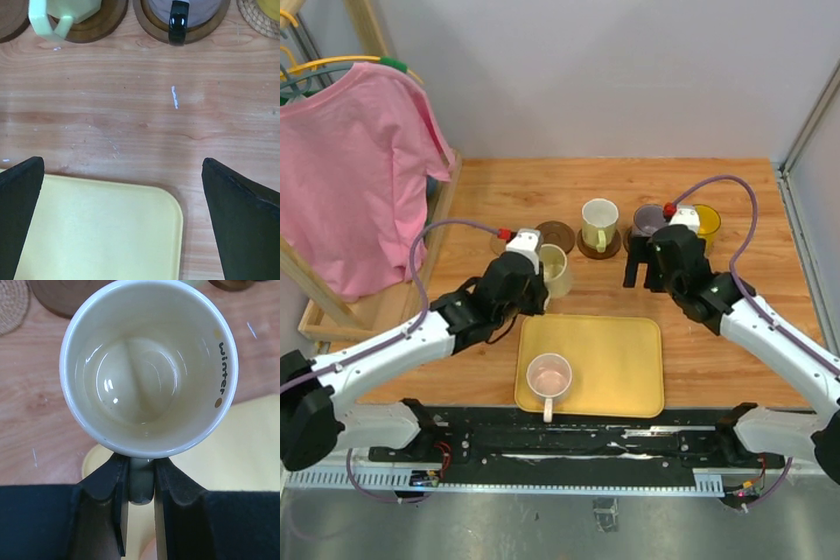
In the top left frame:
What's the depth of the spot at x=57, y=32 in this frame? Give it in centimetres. 25.3 cm
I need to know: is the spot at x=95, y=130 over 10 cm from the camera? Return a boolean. True
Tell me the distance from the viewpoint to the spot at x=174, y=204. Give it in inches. 11.7 in
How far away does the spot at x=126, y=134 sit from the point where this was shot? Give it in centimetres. 31.0 cm
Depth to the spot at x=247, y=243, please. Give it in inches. 3.7 in
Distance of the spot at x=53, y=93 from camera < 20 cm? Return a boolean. False
